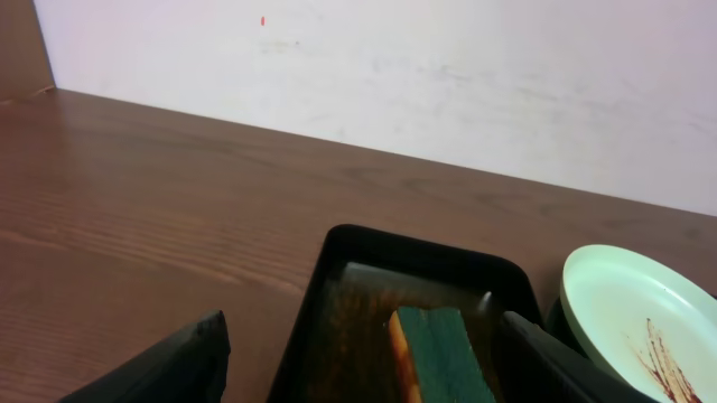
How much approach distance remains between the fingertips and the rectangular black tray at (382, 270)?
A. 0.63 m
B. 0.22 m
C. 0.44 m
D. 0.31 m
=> B.
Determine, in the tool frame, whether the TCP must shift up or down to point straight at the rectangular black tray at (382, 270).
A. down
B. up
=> A.
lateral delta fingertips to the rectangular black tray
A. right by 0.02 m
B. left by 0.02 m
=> A.
